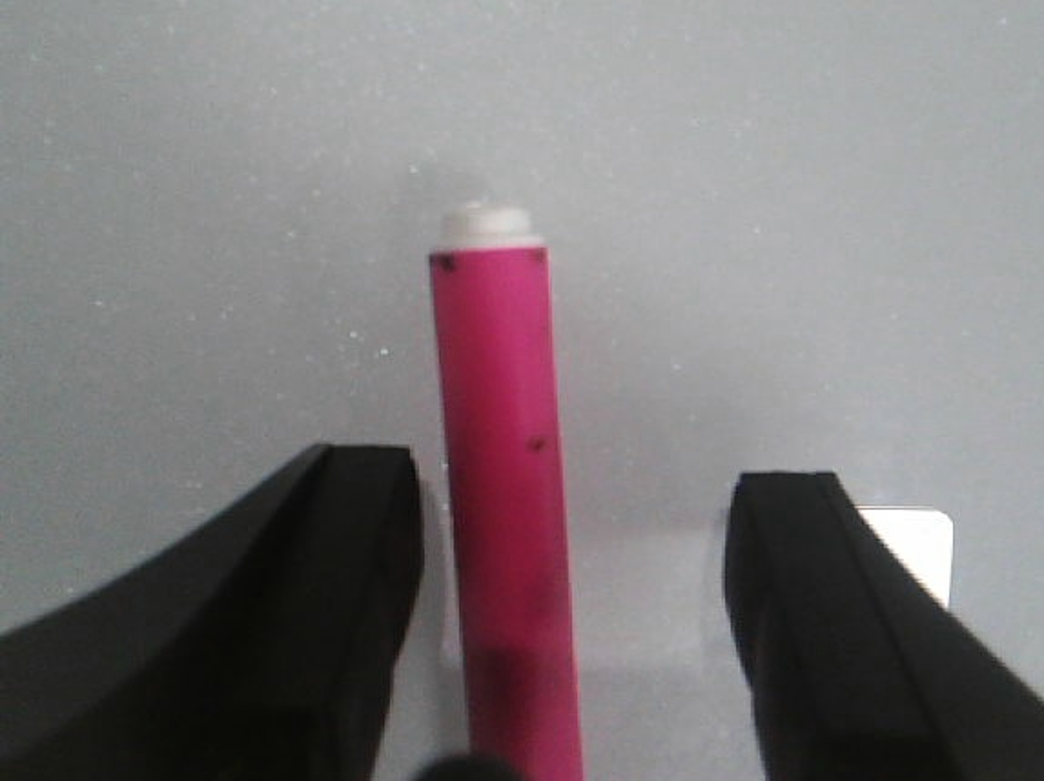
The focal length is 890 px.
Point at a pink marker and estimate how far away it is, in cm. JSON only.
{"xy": [501, 510], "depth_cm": 11.4}
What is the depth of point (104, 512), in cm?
12.4
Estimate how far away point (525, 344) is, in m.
0.112
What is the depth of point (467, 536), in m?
0.116
